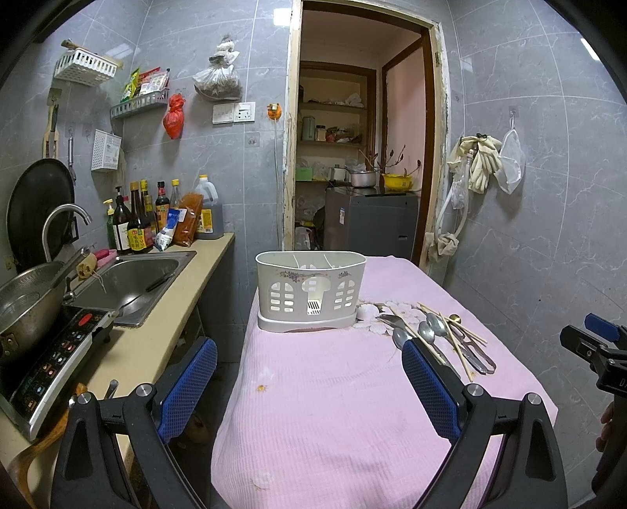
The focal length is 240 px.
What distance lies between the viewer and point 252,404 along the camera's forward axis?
0.908ft

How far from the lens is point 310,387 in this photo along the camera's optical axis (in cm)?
30.8

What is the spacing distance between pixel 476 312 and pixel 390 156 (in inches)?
58.20

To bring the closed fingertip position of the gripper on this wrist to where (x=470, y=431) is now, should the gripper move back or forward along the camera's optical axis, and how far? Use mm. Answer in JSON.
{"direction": "back", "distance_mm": 84}

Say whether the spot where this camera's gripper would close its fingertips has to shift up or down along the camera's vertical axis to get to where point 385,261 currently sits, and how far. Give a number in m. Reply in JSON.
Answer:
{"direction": "up", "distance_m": 0.070}

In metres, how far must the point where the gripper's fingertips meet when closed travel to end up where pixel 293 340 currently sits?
0.287

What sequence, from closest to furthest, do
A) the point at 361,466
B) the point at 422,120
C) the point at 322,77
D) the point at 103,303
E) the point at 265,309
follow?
the point at 361,466 < the point at 265,309 < the point at 103,303 < the point at 422,120 < the point at 322,77

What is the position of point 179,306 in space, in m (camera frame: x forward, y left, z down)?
(0.461, 0.278, 0.072)

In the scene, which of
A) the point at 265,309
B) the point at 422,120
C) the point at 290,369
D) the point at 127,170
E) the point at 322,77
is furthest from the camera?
the point at 322,77

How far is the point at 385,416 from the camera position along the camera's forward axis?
0.259 m

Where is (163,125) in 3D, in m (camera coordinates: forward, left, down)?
(0.732, 0.612, -0.619)

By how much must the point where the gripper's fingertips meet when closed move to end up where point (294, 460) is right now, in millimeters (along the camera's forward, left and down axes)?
(74, 16, 169)

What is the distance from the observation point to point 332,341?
0.403 meters

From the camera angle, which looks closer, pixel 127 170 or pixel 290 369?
pixel 290 369

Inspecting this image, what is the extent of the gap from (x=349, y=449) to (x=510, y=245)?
942 millimetres

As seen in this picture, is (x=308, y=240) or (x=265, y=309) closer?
(x=265, y=309)

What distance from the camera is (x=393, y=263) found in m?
0.739

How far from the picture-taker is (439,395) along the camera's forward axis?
70 millimetres

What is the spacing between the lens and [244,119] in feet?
2.560

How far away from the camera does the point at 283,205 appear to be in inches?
37.89

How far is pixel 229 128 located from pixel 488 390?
3.597 ft

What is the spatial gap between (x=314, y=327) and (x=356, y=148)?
7.159ft

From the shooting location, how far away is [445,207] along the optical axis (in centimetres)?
90.2

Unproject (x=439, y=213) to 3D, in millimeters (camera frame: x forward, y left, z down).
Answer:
(933, -569, -261)

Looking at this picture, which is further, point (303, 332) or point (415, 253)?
point (415, 253)

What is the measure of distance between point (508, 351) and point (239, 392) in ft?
1.624

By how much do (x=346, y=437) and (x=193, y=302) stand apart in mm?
417
